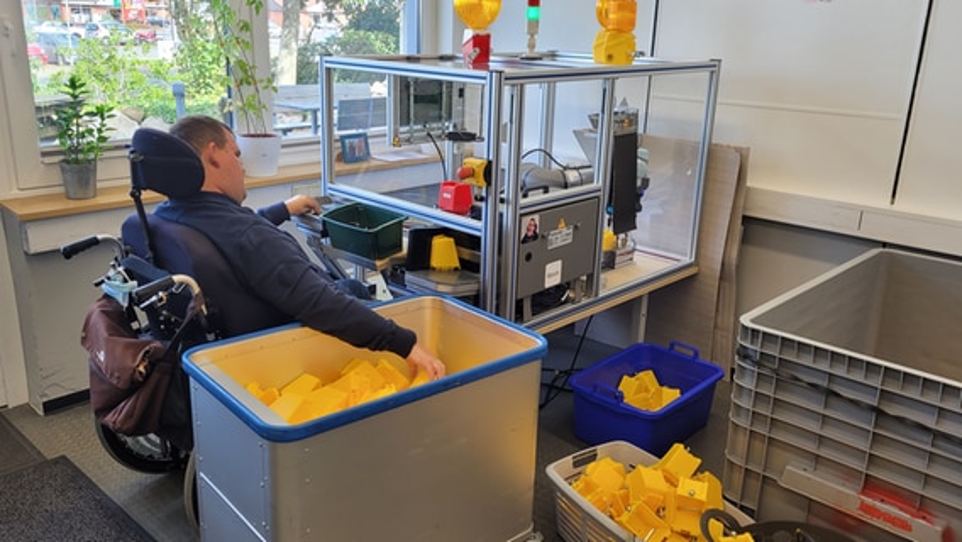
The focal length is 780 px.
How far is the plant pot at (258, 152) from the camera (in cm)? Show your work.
Endpoints: (237, 145), (281, 145)
Physical size ≈ 18.4 cm
Size in pixels = 281 − 237 = 44 px
Distance from the camera = focal length × physical size / size in pixels = 780 × 18.4 / 44 = 326.2 cm
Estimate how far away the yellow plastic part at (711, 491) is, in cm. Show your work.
Endpoints: (704, 471), (717, 508)
Physical size ≈ 10.3 cm
Size in pixels = √((717 − 704)² + (508 − 471)²) = 39 px
Distance from the camera = focal length × physical size / size in pixels = 780 × 10.3 / 39 = 206.0 cm
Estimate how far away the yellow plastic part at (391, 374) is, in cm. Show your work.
Endpoints: (376, 361), (407, 388)
Physical size ≈ 10.2 cm
Size in pixels = √((407 − 376)² + (388 − 361)²) = 41 px
Distance from the camera = focal length × physical size / size in pixels = 780 × 10.2 / 41 = 194.0 cm
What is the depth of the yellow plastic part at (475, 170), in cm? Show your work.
Endpoints: (476, 157), (476, 186)
Physical size ≈ 8.0 cm
Size in pixels = 186 − 157 = 29 px
Distance from the camera = focal length × physical size / size in pixels = 780 × 8.0 / 29 = 215.2 cm
